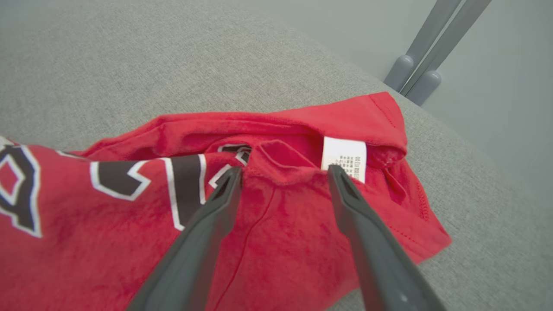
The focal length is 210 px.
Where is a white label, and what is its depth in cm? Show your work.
Pixel: (344, 157)
Edge pixels: (322, 156), (366, 162)
Apparent size = √((366 - 322)² + (162 - 156)²) = 44 px
True size ≈ 2.6 cm
Distance from the camera = focal length · true size / apparent size = 210 · 2.6 / 44 = 12.4 cm
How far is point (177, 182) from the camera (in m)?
0.10
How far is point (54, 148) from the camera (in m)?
0.16
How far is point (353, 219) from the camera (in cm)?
7.7
